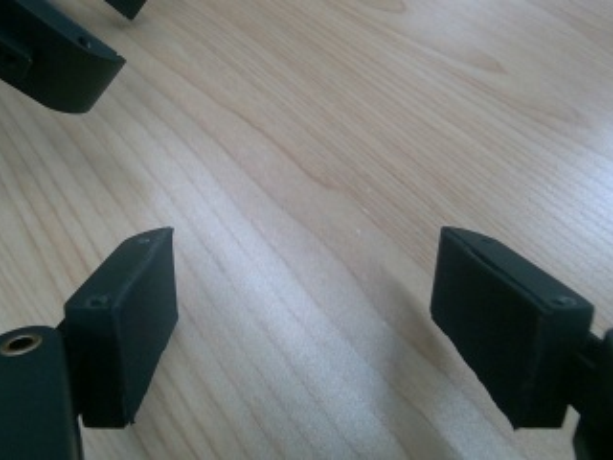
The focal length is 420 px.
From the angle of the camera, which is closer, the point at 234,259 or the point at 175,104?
the point at 234,259

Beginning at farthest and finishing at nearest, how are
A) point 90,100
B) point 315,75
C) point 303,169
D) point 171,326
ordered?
1. point 315,75
2. point 303,169
3. point 90,100
4. point 171,326

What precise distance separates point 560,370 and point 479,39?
0.16m

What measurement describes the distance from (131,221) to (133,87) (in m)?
0.06

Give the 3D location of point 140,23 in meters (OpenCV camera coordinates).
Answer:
(-0.068, -0.084, 0.164)

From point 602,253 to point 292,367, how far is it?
99 mm

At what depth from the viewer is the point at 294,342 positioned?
0.348ft

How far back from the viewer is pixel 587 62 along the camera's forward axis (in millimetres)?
179

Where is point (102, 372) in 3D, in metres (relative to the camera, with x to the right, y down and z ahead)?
(-0.032, 0.022, 0.062)

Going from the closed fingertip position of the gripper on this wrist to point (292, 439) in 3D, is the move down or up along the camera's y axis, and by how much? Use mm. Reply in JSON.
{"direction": "down", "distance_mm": 42}

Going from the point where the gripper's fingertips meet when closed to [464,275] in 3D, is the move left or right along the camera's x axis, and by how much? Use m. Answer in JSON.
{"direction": "right", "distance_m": 0.030}

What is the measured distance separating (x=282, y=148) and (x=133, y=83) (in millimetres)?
62

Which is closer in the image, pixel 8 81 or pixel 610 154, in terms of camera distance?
pixel 8 81

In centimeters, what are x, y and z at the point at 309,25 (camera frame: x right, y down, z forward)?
(0.1, -8.5, 17.3)

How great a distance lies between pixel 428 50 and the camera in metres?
0.17

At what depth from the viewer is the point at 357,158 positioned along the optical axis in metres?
0.14

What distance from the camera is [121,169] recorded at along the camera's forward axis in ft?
0.41

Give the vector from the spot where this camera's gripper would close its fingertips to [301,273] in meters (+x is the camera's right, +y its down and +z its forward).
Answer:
(-0.001, 0.005, 0.003)

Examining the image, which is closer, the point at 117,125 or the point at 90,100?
the point at 90,100

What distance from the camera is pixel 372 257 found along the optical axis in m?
0.12

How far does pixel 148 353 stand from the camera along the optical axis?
73 millimetres

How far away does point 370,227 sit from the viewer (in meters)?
0.13

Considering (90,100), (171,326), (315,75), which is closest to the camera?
(171,326)

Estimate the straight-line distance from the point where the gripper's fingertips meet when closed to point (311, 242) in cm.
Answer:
0.9

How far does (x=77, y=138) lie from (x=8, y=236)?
3.9 centimetres

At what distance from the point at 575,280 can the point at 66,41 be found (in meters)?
0.15

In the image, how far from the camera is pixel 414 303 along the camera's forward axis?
0.12m
